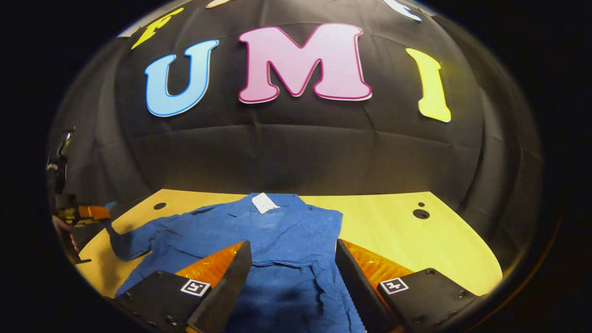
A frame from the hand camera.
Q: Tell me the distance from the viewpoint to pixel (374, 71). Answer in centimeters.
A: 34.8
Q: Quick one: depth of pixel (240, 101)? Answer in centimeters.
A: 41.6
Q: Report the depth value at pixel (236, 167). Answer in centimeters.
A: 50.5
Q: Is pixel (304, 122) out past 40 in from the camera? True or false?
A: False.
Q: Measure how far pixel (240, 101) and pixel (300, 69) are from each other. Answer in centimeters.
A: 19.1
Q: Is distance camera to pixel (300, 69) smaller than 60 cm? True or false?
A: True.
